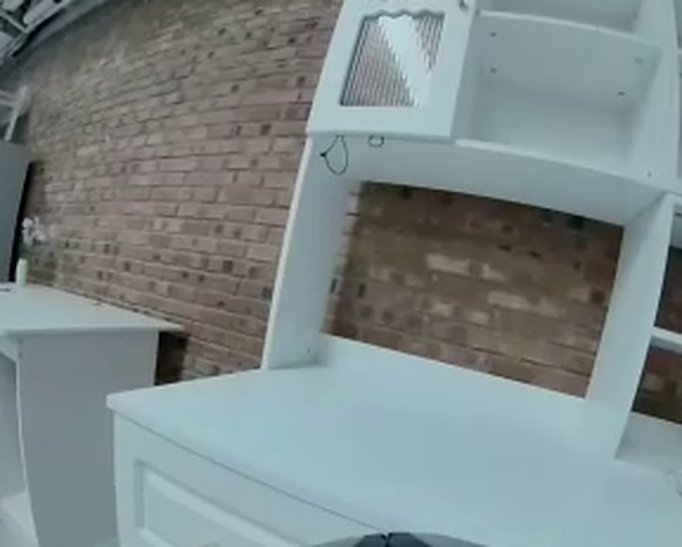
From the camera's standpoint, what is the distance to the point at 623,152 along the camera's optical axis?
2.408 feet

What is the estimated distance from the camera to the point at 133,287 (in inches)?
52.90

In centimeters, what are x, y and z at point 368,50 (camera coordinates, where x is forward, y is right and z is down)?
(74.3, 4.9, -47.8)

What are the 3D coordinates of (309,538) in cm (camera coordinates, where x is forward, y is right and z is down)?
(29.1, -3.8, 26.0)

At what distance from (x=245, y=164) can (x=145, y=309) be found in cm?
64.9

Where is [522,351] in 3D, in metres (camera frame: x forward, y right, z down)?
(0.814, 0.455, 0.182)

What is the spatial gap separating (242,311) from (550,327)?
89.9 cm

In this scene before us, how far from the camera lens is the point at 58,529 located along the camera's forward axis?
2.366 feet

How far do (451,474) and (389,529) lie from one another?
0.134 m

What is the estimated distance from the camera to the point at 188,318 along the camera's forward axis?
1217 mm

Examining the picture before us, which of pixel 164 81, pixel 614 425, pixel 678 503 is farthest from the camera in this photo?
pixel 164 81

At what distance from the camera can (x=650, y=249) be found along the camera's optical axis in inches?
20.92

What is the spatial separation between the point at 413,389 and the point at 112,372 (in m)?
0.863

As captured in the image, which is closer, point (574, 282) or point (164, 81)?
point (574, 282)

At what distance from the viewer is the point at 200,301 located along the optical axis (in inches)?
47.44

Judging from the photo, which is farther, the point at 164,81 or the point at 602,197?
the point at 164,81

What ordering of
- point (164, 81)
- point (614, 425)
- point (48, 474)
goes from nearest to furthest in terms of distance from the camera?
1. point (614, 425)
2. point (48, 474)
3. point (164, 81)

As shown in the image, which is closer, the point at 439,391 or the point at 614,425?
the point at 614,425

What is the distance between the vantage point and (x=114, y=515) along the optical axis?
2.969 ft

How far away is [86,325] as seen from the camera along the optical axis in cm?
89.3

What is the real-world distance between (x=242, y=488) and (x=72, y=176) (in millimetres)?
1934

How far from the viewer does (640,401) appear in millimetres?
676

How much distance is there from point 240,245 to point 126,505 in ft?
2.876
